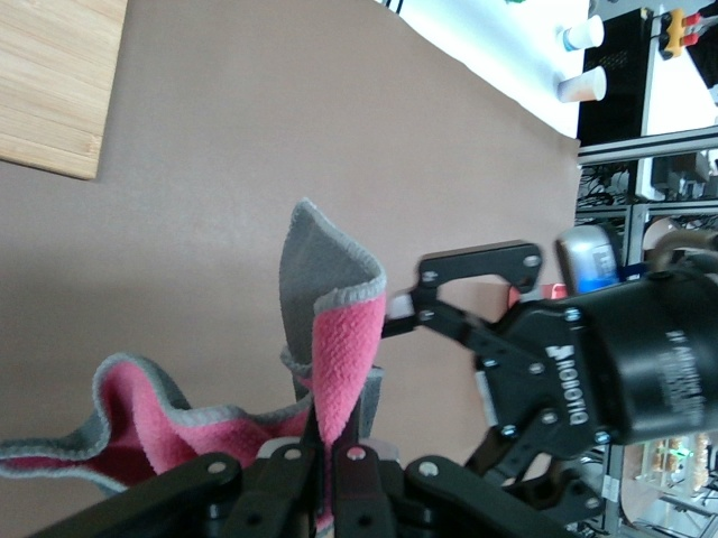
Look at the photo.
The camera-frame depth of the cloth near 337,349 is 14.0cm.
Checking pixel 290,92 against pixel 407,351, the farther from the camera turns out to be pixel 407,351.
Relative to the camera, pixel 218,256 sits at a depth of 50.8cm.
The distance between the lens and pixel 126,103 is 43.5cm.
